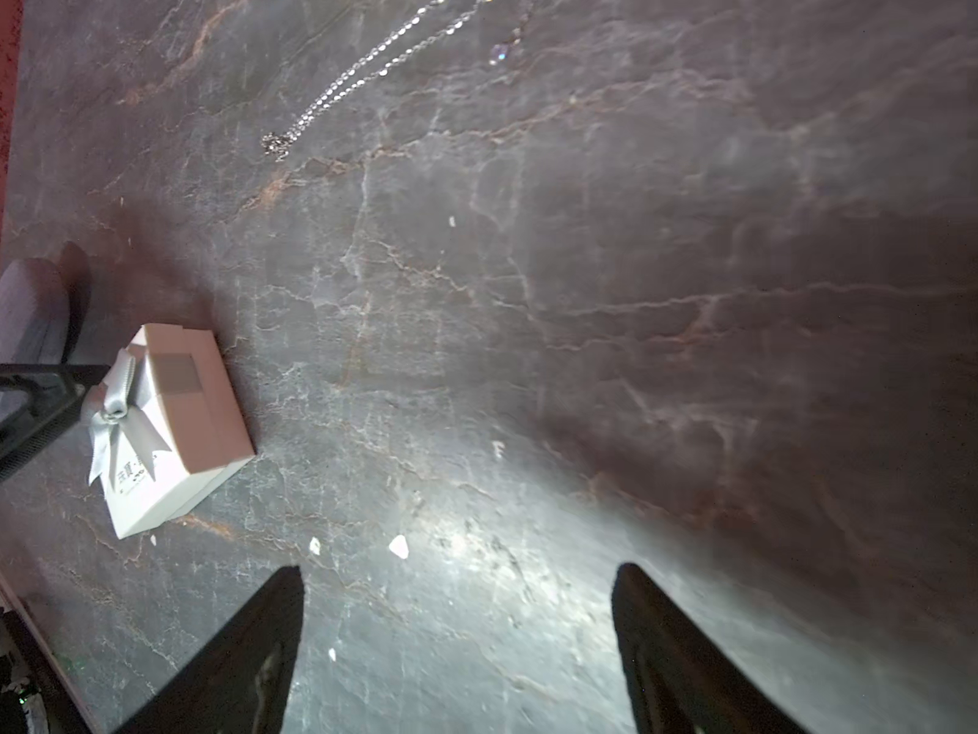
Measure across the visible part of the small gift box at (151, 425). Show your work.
Actual size ≈ 7.2 cm
Edge pixels: (92, 446), (233, 397)
Size in pixels = √((233 - 92)² + (446 - 397)²) = 149 px
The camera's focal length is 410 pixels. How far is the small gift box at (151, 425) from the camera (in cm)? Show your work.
Depth = focal length × actual size / size in pixels = 410 × 7.2 / 149 = 19.8 cm
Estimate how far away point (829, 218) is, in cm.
10.3
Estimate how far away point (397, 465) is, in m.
0.167
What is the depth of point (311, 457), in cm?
19.1
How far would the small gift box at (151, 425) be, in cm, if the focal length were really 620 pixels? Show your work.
Depth = focal length × actual size / size in pixels = 620 × 7.2 / 149 = 30.0 cm
